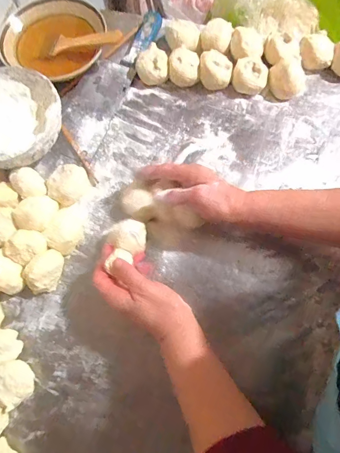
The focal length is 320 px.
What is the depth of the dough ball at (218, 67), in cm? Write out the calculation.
Endpoints: (213, 49), (213, 91)
Actual span ~ 6.6 cm
Span in the image = 91 - 49 = 42 px
Distance from the camera = focal length * actual span / span in the image = 320 * 6.6 / 42 = 50.3 cm
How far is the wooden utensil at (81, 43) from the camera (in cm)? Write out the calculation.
Endpoints: (49, 50), (123, 36)
Actual span ~ 11.6 cm
Span in the image = sqrt((123 - 49)**2 + (50 - 36)**2) = 75 px
Distance from the camera = focal length * actual span / span in the image = 320 * 11.6 / 75 = 49.5 cm
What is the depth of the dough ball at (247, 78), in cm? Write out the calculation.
Endpoints: (250, 56), (250, 95)
Actual span ~ 6.1 cm
Span in the image = 95 - 56 = 39 px
Distance from the camera = focal length * actual span / span in the image = 320 * 6.1 / 39 = 50.1 cm
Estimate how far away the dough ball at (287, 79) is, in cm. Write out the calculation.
Endpoints: (287, 57), (287, 100)
Actual span ~ 6.6 cm
Span in the image = 100 - 57 = 43 px
Distance from the camera = focal length * actual span / span in the image = 320 * 6.6 / 43 = 49.1 cm
